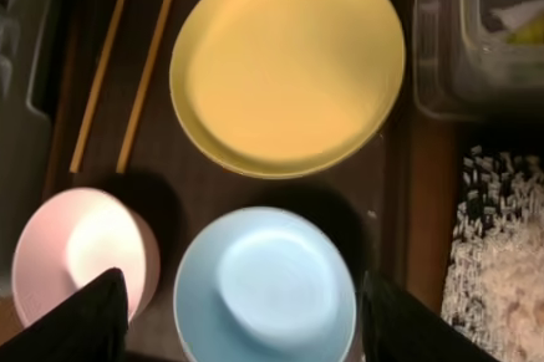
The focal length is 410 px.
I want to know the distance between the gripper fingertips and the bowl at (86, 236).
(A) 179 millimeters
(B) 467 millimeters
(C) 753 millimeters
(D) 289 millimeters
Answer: D
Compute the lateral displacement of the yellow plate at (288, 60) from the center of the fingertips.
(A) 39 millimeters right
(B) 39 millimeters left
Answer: A
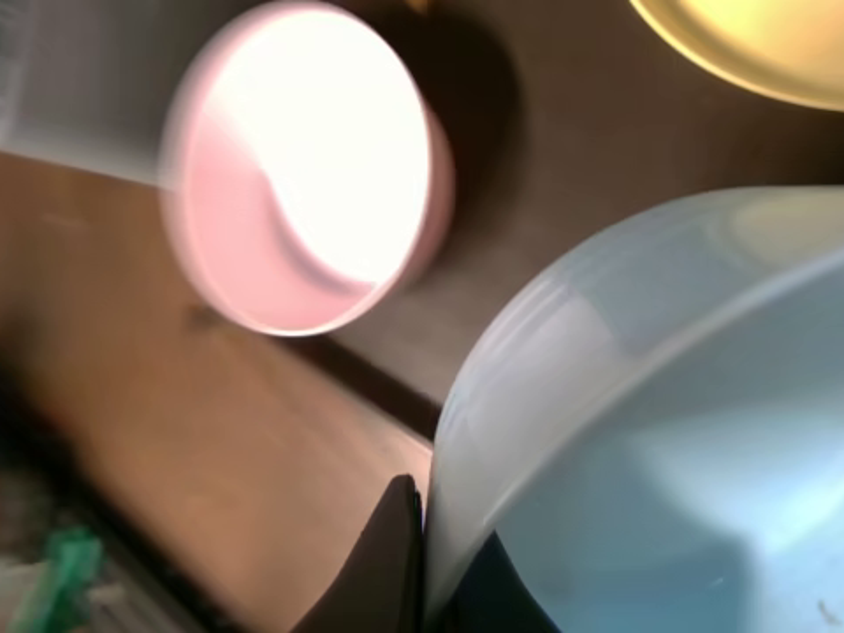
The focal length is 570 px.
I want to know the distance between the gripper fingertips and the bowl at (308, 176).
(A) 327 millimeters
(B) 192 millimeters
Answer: B
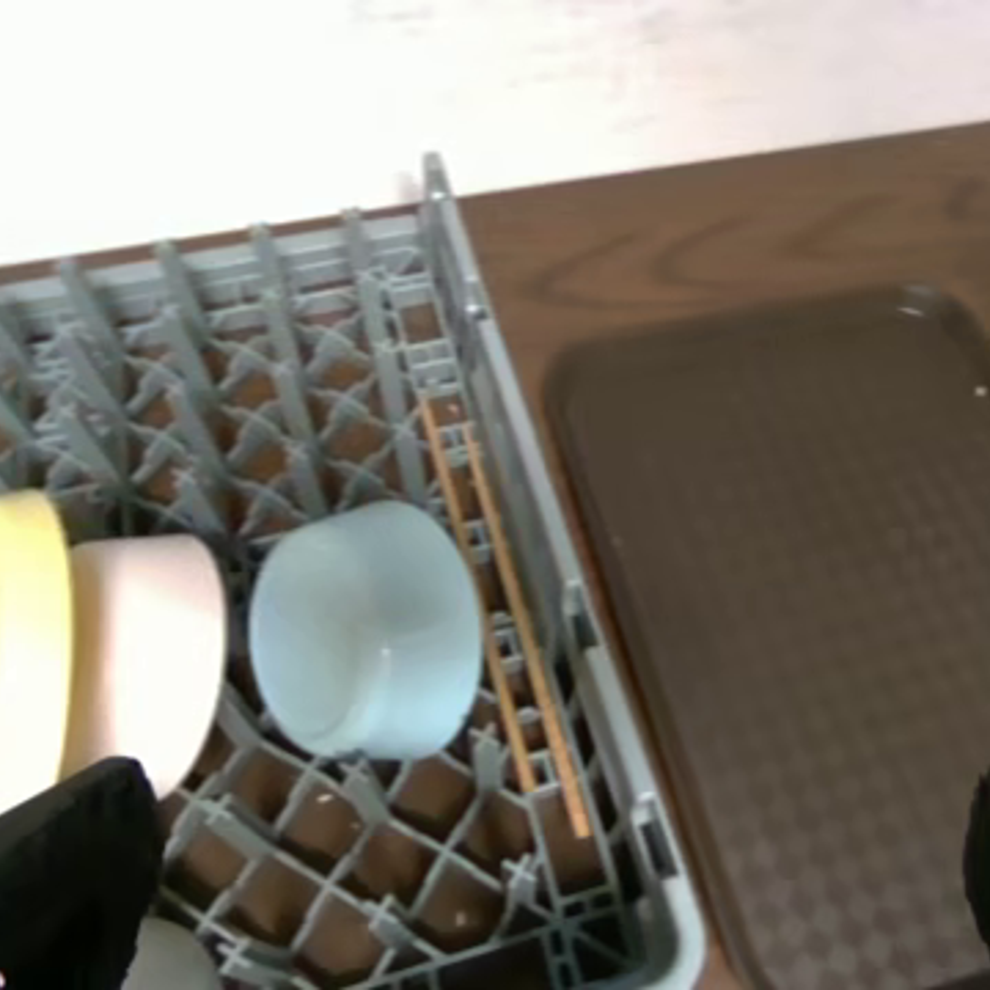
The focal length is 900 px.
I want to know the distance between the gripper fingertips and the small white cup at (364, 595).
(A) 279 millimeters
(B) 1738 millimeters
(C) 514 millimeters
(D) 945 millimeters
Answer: A
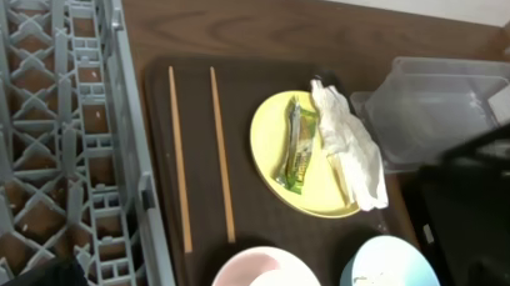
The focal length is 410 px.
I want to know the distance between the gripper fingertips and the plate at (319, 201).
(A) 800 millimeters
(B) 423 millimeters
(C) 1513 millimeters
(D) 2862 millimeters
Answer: B
